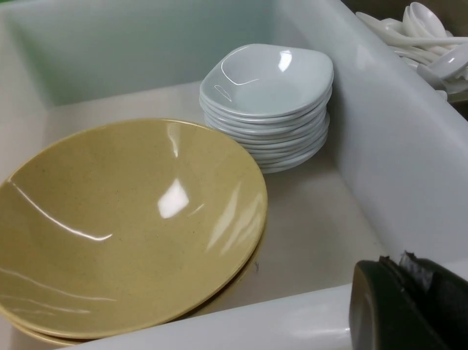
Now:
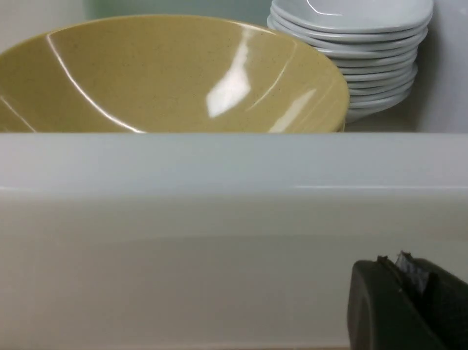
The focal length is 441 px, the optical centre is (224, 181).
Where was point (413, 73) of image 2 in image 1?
[326, 126]
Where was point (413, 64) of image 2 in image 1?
[325, 119]
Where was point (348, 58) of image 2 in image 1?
[269, 134]
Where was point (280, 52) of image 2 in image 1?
[212, 144]
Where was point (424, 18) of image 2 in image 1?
[326, 87]
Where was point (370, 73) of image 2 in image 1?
[289, 139]
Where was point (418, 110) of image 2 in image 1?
[337, 150]
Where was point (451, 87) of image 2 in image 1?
[356, 138]
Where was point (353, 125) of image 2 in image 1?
[287, 170]
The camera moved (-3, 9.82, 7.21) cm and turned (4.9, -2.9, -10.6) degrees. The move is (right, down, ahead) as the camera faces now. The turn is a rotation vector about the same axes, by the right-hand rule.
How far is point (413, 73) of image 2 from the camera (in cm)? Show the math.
Same point in image 1: (326, 126)
Lens distortion: small
Corrected for the turn = (326, 126) rotated by (-4.9, 2.9, 10.6) degrees = (354, 185)
Disparity in y = 185 - 73 = 112 px
Pixels from centre = 185 - 181 = 4 px
Depth = (focal length · move down - pixels from centre · move ahead) / disparity = (441 · 9.82 - 4 · 7.21) / 112 = (4330.62 - 28.84) / 112 = 4301.78 / 112 = 38.4 cm
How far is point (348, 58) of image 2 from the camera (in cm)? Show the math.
Same point in image 1: (269, 134)
Lens distortion: small
Corrected for the turn = (269, 134) rotated by (-4.9, 2.9, 10.6) degrees = (296, 183)
Disparity in y = 183 - 58 = 125 px
Pixels from centre = 183 - 181 = 2 px
Depth = (focal length · move down - pixels from centre · move ahead) / disparity = (441 · 9.82 - 2 · 7.21) / 125 = (4330.62 - 14.42) / 125 = 4316.2 / 125 = 34.5 cm
